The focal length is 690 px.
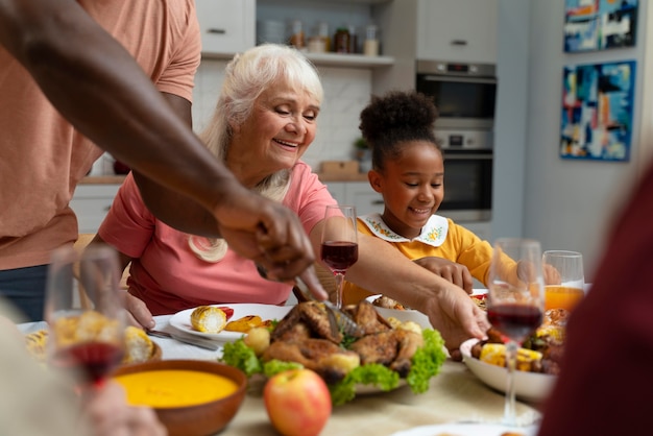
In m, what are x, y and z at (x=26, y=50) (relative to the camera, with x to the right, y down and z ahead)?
(-0.43, -0.24, 1.00)

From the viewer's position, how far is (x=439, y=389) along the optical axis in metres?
1.13

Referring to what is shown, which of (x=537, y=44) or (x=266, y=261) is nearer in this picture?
(x=266, y=261)

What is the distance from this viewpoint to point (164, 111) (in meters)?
0.98

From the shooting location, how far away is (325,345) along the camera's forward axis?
3.48 ft

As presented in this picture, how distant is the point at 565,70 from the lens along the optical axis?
4723 millimetres

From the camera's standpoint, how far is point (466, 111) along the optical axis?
15.6 ft

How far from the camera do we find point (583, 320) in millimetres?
391

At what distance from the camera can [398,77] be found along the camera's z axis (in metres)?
4.67

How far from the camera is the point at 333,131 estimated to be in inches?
194

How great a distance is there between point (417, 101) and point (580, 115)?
103 inches

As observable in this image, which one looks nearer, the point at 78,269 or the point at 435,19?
the point at 78,269

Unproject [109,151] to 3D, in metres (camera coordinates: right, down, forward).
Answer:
(-0.32, -0.10, 1.03)

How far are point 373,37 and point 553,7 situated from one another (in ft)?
4.28

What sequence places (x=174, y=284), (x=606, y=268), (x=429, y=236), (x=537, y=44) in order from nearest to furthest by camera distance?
1. (x=606, y=268)
2. (x=174, y=284)
3. (x=429, y=236)
4. (x=537, y=44)

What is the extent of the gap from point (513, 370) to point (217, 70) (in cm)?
385

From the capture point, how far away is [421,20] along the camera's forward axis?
452cm

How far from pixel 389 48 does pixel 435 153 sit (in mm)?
2678

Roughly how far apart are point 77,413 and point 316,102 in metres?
1.74

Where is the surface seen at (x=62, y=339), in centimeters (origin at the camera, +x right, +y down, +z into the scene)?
(-27, 12, 70)

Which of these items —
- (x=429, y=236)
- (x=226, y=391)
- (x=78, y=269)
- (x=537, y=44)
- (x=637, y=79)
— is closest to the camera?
(x=78, y=269)

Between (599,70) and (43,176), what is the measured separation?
3.84m

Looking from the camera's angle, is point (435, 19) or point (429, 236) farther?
point (435, 19)
